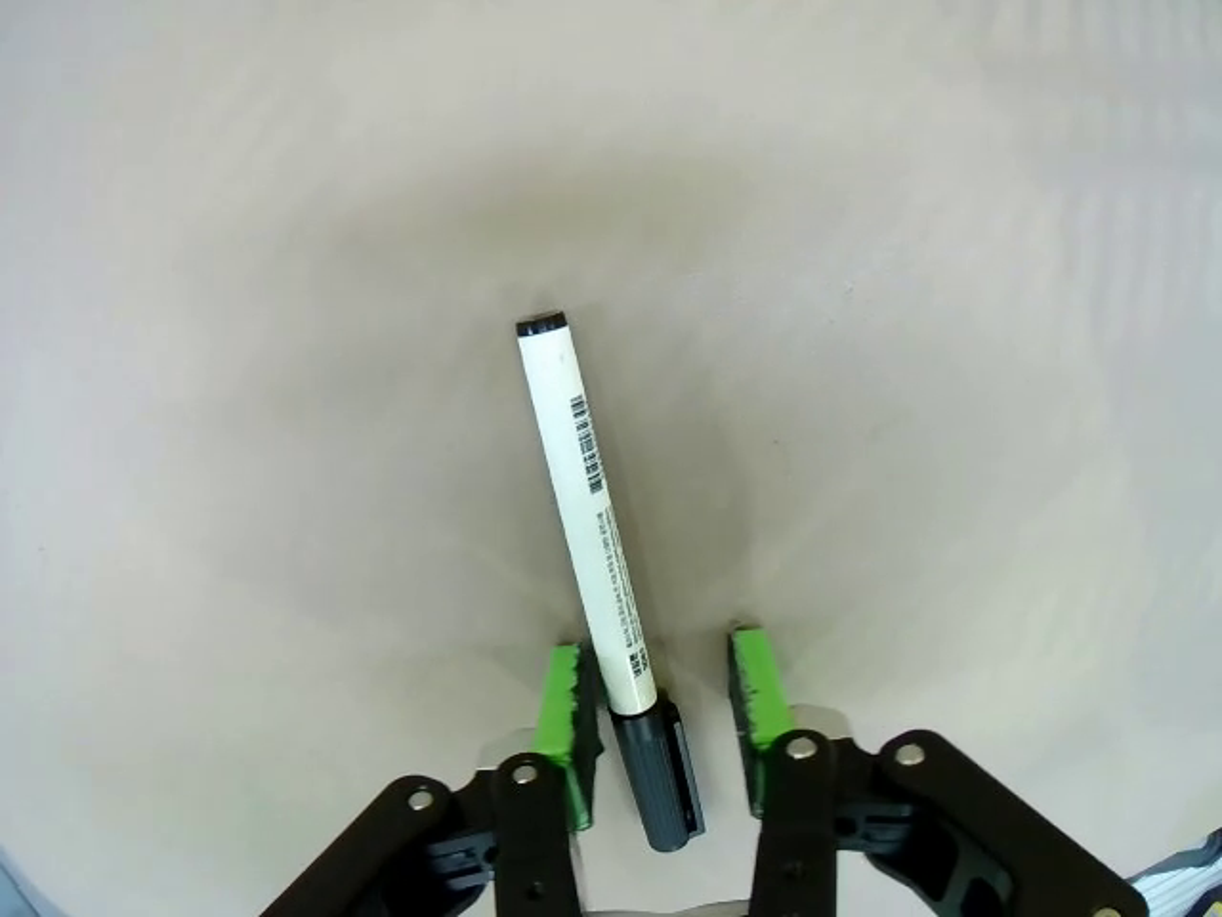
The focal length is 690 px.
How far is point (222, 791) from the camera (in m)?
0.182
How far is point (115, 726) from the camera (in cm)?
17.7
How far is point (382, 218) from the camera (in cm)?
12.5
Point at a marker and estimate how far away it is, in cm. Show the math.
Position in the image: (646, 721)
Endpoints: (578, 590), (628, 577)
Size in pixels = sqrt((628 - 578)**2 + (590 - 577)**2) = 52 px
Actual size ~ 1.1 cm
Distance from the camera = focal length * actual size / size in pixels = 690 * 1.1 / 52 = 14.6 cm
